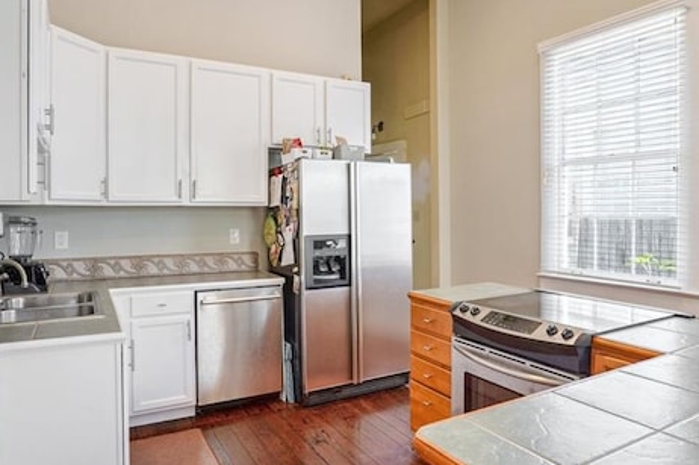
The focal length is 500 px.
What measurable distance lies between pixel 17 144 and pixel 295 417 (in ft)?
7.48

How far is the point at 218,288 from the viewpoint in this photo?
3334 millimetres

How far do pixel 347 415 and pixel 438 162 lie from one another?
245cm

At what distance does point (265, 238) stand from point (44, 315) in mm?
1593

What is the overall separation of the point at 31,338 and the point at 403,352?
2531mm

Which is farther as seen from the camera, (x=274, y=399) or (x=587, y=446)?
(x=274, y=399)

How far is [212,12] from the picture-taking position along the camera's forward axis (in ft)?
12.4

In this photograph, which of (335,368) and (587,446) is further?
(335,368)

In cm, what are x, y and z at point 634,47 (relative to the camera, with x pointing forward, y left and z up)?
(293, -179, 116)

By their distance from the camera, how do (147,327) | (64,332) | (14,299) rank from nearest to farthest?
(64,332) < (14,299) < (147,327)

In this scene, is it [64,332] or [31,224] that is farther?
[31,224]

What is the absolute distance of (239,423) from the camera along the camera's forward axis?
10.6 feet

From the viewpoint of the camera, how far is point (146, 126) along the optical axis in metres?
3.32

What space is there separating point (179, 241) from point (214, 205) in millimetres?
416

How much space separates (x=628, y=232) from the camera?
3046mm

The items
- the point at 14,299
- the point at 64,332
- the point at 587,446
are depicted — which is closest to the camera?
the point at 587,446

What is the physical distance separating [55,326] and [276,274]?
1869 mm

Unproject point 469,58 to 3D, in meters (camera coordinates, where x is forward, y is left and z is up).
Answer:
(4.34, -1.09, 1.58)

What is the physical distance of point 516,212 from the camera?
3.88 metres

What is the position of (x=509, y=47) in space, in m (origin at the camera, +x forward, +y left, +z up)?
(3.88, -1.31, 1.51)

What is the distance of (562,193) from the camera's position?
3.49 m

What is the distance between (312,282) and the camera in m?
3.44

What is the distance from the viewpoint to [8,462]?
1.74m
